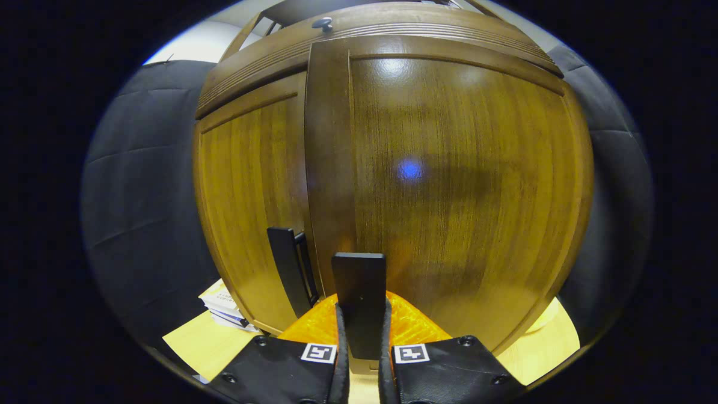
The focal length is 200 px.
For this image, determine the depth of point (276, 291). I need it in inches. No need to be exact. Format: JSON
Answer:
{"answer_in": 10}
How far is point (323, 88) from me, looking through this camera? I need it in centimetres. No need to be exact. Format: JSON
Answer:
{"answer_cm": 15}
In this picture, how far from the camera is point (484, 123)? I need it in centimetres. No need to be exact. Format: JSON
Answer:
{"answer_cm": 11}
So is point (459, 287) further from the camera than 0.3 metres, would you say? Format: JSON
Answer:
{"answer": false}
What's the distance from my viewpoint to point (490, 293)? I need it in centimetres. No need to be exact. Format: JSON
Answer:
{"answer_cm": 14}
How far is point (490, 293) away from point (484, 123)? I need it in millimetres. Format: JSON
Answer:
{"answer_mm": 174}
